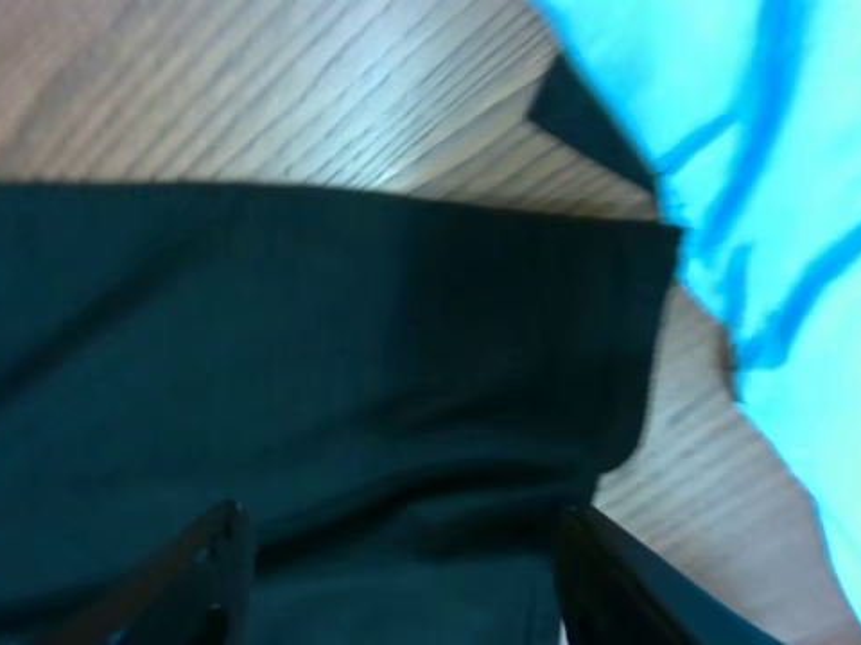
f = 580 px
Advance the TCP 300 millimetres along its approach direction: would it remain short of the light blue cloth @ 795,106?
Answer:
No
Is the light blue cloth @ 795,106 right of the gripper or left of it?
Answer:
Right
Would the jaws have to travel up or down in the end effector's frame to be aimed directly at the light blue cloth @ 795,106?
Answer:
Up
